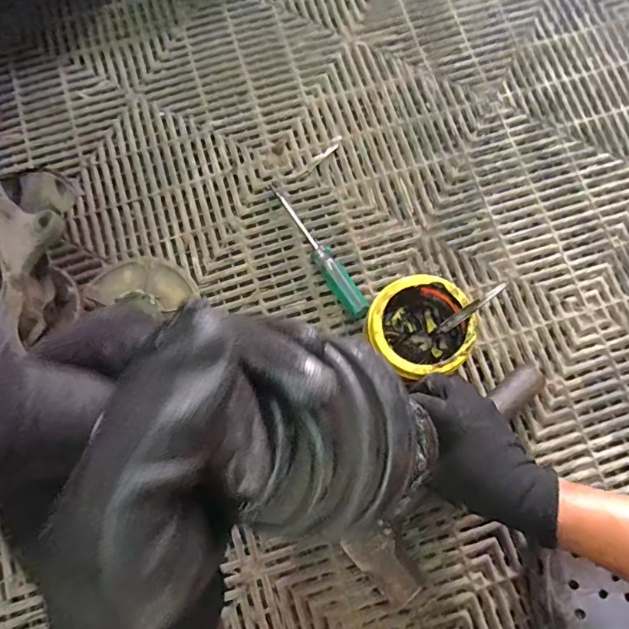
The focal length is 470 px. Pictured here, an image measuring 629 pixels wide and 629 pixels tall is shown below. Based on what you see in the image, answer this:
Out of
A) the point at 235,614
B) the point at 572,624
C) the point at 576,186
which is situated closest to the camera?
the point at 572,624

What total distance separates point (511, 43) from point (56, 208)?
22.24 inches

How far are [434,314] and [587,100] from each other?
335 millimetres

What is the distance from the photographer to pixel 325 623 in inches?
17.77

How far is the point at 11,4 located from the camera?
1.872 ft

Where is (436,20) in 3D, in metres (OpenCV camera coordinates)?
(0.155, -0.373, 0.590)

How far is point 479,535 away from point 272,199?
423 mm

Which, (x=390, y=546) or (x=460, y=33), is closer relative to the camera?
(x=390, y=546)

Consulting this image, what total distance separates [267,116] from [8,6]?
13.60 inches

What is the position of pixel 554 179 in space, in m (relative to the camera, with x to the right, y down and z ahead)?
(0.283, -0.159, 0.551)

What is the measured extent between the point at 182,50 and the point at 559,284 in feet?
1.759

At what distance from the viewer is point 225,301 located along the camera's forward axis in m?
0.526

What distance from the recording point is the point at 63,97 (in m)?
0.573

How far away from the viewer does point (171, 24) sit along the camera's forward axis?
59.4cm

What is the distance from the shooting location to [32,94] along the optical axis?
22.44 inches

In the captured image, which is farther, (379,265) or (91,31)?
(91,31)

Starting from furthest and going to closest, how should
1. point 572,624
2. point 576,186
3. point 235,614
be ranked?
point 576,186
point 235,614
point 572,624

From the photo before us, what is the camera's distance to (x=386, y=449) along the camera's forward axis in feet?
0.588

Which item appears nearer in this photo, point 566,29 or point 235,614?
point 235,614

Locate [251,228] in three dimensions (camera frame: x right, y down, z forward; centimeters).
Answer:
(-7.2, -9.9, 54.0)

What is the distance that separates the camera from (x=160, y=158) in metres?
0.560

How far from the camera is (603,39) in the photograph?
1.909 ft

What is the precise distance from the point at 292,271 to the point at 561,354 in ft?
1.011
